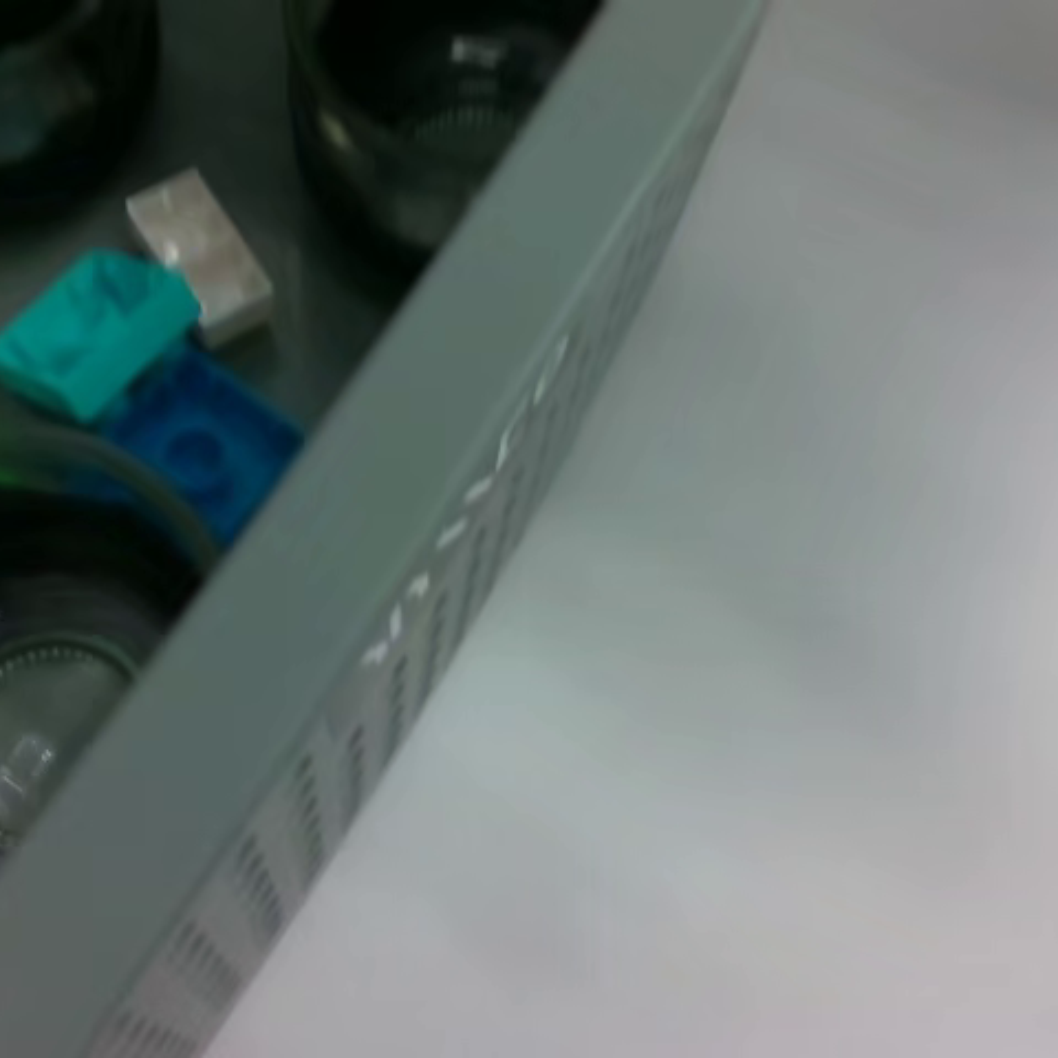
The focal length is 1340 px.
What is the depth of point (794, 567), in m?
0.25
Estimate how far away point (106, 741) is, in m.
0.08
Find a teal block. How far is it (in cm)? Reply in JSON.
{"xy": [117, 309], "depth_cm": 25.0}
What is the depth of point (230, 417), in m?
0.25
